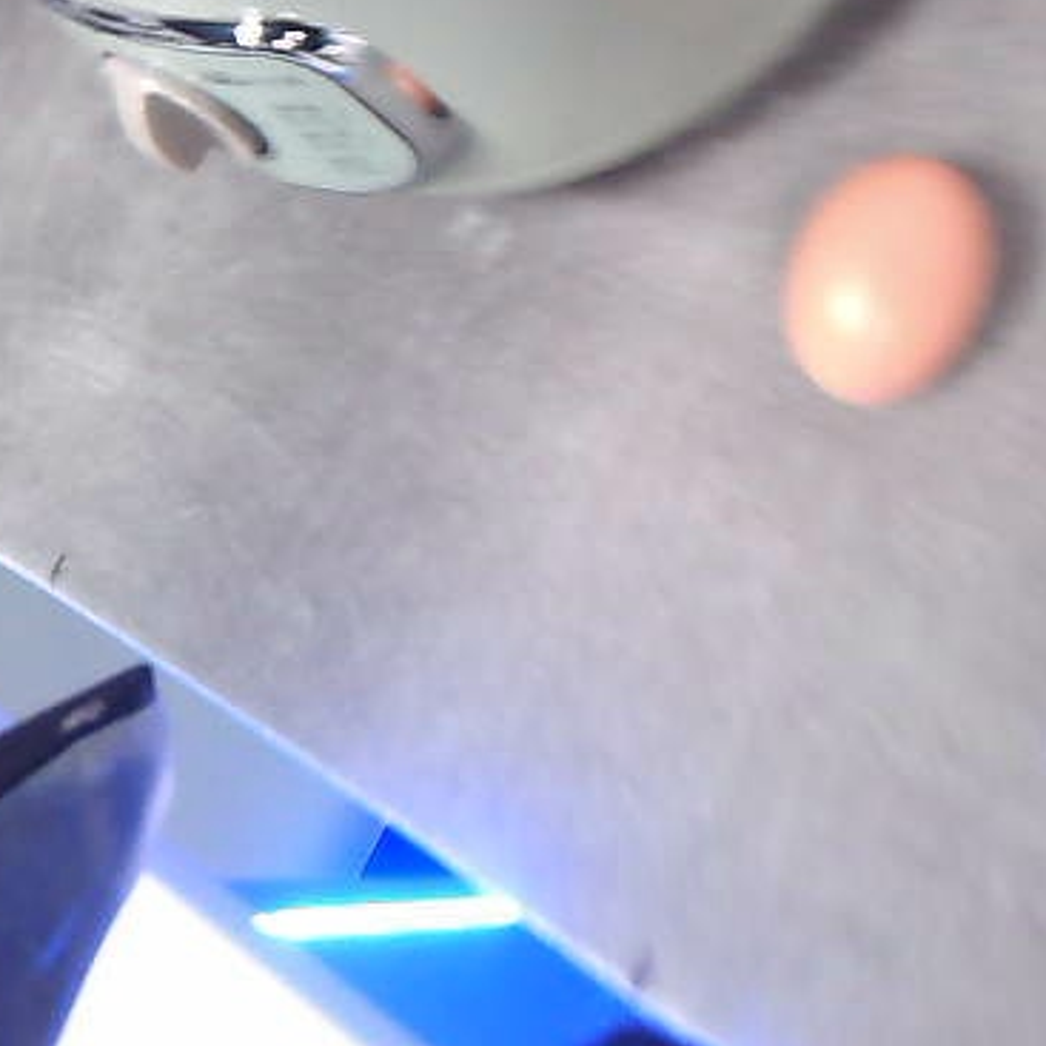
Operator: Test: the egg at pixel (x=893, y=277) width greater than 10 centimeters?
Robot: Nope
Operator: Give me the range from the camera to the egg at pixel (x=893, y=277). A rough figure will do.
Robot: 0.29 meters.
